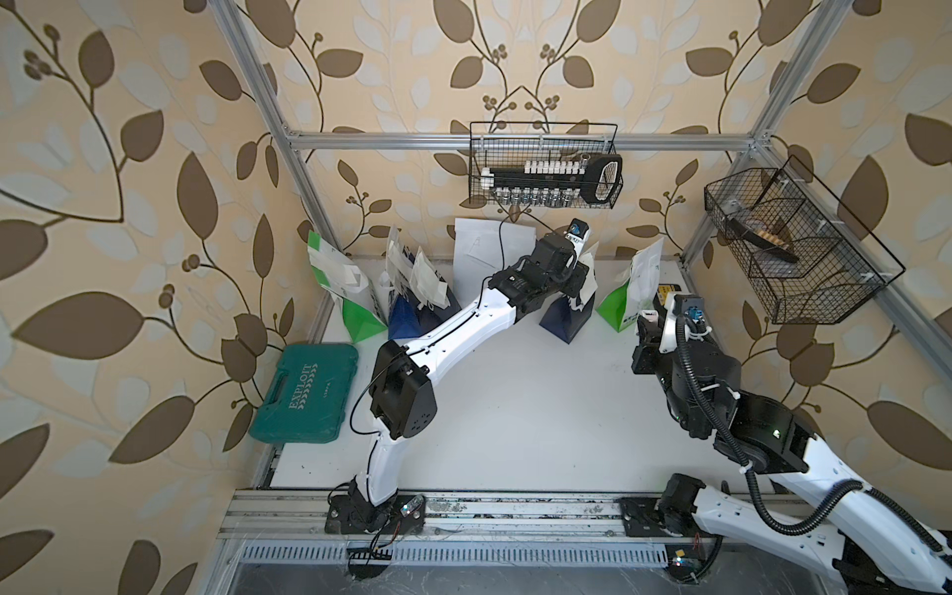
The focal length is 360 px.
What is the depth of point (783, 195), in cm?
81.8
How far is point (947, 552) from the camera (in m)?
0.39
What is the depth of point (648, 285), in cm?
96.4
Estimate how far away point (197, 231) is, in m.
0.68
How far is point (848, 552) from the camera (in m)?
0.48
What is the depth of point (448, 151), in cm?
97.2
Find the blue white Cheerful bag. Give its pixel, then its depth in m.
(399, 257), 0.947 m
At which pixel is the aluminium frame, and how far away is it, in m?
(763, 144), 0.898 m
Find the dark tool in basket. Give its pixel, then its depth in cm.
(757, 231), 76.1 cm
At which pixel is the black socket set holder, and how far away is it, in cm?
(594, 177), 84.8 cm
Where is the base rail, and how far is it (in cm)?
(459, 528), 74.0 cm
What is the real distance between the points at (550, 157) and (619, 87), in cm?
22.3
